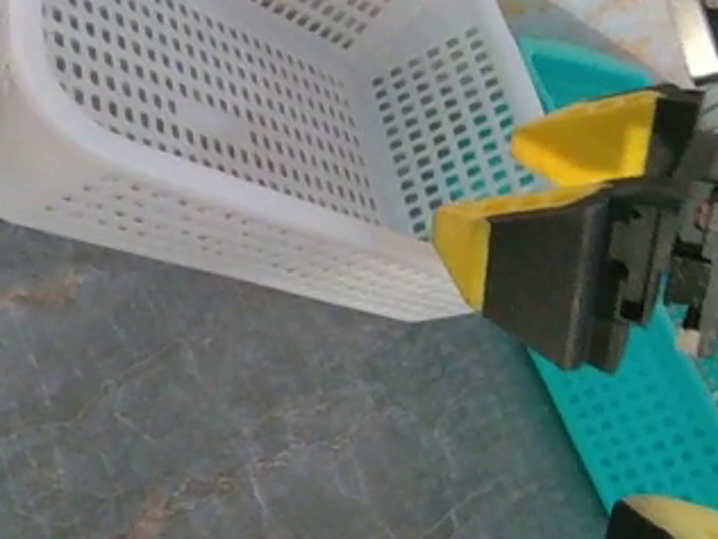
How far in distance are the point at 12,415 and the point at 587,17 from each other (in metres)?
0.56

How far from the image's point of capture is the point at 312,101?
22.06 inches

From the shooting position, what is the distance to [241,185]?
31.2 cm

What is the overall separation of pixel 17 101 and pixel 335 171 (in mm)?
295

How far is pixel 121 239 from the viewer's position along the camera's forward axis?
0.36m

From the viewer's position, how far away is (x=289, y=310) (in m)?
0.46

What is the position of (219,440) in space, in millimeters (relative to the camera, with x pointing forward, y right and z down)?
(390, -61, 74)

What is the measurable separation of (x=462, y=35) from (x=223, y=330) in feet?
0.88

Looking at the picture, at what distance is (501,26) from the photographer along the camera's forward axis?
1.872 ft

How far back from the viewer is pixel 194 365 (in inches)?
15.64

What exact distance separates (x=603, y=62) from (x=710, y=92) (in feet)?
1.28

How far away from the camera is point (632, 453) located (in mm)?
573

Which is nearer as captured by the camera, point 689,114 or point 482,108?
point 689,114

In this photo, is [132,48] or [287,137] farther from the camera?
[287,137]

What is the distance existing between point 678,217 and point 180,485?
0.21m

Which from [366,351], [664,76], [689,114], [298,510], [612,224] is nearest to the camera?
[612,224]

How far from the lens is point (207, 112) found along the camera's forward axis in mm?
474

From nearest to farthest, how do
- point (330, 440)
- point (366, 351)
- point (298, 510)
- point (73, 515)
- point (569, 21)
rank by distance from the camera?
point (73, 515)
point (298, 510)
point (330, 440)
point (366, 351)
point (569, 21)

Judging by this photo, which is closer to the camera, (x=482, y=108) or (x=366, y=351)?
(x=366, y=351)

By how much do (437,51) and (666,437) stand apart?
10.73 inches

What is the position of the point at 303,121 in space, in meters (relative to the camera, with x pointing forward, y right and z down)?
(0.543, -0.035, -0.090)

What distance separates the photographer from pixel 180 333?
0.40 metres

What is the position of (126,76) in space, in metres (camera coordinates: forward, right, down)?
(0.438, -0.118, -0.098)
